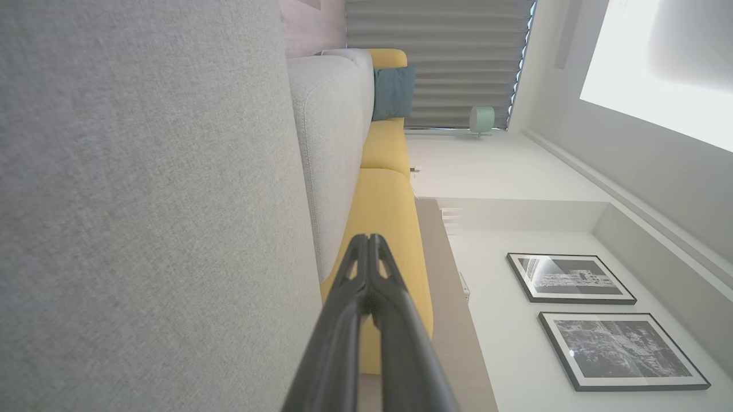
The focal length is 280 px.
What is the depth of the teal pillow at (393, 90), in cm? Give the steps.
Physical size: about 42.3 cm
Edge pixels: (392, 116), (394, 68)
Size in the image = sqrt((394 - 392)^2 + (116 - 68)^2) = 48 px
Depth = focal length * physical size / size in the image = 280 * 42.3 / 48 = 246.8 cm
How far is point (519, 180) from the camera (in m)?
2.34
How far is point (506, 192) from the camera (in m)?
2.14
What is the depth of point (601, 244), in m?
2.02
